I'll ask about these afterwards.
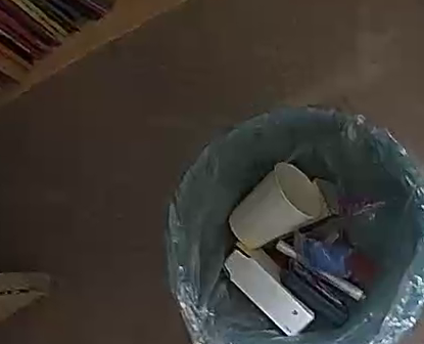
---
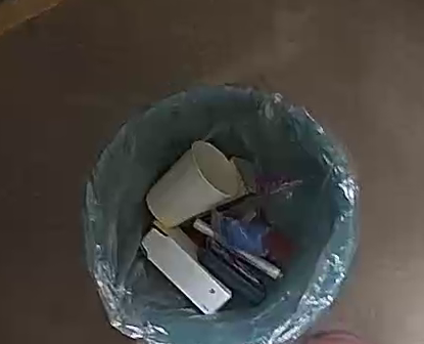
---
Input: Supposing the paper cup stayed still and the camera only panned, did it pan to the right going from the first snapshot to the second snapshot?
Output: yes
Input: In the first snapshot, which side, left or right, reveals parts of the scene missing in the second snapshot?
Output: left
